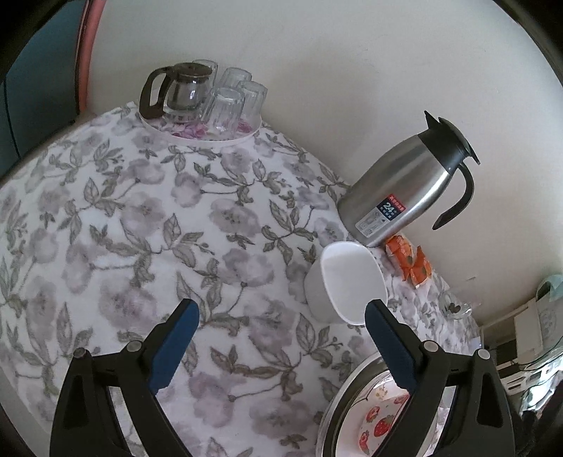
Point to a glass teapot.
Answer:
(176,91)

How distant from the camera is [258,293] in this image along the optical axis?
0.258 m

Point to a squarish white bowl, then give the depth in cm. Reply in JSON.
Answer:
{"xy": [347, 281], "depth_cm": 31.5}

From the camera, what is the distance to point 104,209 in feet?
0.690

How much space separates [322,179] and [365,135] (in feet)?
0.483

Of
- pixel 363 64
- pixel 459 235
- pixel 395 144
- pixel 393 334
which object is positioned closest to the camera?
pixel 393 334

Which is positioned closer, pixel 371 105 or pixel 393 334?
pixel 393 334

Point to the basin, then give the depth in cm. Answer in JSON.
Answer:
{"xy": [338, 404], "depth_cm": 16.7}

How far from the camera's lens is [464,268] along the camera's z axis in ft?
1.585

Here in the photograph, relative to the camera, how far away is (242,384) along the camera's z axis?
19.5 cm

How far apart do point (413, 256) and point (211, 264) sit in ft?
1.302

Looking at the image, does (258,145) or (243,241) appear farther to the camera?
(258,145)

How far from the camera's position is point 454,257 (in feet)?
1.583

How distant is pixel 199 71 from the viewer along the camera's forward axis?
0.283 metres

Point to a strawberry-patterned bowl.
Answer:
(378, 420)

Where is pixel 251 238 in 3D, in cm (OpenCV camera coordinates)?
(-4.0, -0.4, 29.2)

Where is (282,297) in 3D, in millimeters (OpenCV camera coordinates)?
(2, 71, 268)

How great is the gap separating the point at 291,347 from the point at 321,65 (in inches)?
20.50

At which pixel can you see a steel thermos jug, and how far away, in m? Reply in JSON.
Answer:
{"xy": [405, 190], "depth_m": 0.293}

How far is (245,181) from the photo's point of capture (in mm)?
340

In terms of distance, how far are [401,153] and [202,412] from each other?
17.09 inches

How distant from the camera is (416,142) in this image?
0.262 meters
